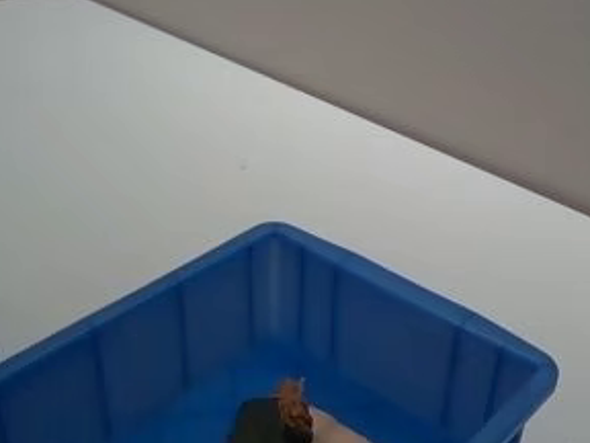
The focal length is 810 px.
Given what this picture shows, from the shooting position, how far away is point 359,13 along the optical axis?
2.282 ft

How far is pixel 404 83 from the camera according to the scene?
688 millimetres

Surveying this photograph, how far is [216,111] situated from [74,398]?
0.391 metres

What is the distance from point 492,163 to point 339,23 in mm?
191

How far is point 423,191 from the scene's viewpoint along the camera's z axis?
0.613 metres

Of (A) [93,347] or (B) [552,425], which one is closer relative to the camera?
(A) [93,347]

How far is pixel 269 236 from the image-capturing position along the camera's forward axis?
43.6 centimetres

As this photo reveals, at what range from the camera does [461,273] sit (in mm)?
526

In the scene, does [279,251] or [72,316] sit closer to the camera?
[279,251]

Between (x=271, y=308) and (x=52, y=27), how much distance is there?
1.817 ft

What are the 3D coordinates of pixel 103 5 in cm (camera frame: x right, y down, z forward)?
(-21.5, -24.7, 96.1)

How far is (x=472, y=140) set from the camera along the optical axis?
2.147 feet

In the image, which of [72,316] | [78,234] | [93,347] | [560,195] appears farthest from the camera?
[560,195]

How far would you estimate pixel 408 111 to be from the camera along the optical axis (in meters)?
0.695

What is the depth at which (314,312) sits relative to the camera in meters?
0.440

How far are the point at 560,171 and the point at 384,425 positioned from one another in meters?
0.287

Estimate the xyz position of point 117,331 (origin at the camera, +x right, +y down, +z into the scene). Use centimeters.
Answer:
(-7.8, 4.9, 38.0)

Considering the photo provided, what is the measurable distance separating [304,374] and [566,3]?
12.61 inches

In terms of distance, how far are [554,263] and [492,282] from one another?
50 mm

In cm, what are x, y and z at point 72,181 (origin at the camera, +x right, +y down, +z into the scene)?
(-16.1, -3.0, 62.8)

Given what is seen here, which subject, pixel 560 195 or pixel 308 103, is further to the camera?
pixel 308 103

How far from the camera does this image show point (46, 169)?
25.29 inches

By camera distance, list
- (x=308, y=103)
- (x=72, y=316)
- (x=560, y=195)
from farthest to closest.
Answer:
(x=308, y=103) > (x=560, y=195) > (x=72, y=316)
